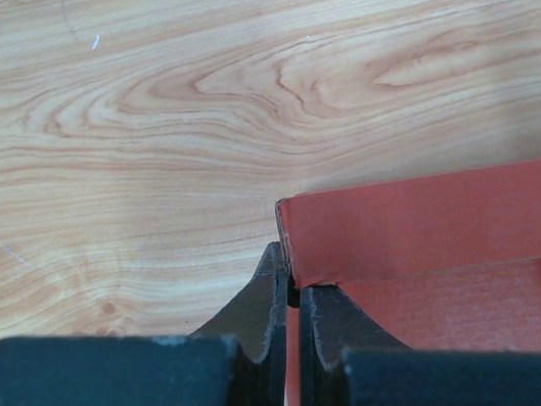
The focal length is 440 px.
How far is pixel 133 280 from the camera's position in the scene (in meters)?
0.204

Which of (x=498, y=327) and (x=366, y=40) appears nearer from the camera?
(x=498, y=327)

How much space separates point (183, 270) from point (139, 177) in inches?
1.90

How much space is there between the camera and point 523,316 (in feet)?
0.556

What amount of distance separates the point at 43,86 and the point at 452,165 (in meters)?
0.198

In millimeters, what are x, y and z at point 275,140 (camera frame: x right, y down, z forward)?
(3, -28, 199)

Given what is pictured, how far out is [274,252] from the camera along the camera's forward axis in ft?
0.446

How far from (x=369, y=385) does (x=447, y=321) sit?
15.9 cm

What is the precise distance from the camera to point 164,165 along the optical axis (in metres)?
0.207

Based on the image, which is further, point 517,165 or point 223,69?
point 223,69

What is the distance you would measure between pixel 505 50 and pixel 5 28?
0.243 meters

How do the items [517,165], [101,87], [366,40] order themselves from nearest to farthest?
[517,165]
[366,40]
[101,87]

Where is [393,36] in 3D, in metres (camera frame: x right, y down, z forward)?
(0.055, -0.075, 0.194)

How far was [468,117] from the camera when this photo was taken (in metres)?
0.183

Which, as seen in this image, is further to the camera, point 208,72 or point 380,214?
point 208,72

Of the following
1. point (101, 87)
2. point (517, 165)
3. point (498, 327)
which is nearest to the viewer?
point (517, 165)

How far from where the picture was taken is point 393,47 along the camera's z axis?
19.3cm

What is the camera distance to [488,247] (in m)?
0.099

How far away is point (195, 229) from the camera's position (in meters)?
0.201

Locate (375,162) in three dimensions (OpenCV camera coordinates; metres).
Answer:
(0.046, -0.018, 0.189)

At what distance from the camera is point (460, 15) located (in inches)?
7.44

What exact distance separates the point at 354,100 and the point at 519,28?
7.8 centimetres

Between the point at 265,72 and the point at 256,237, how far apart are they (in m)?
0.076
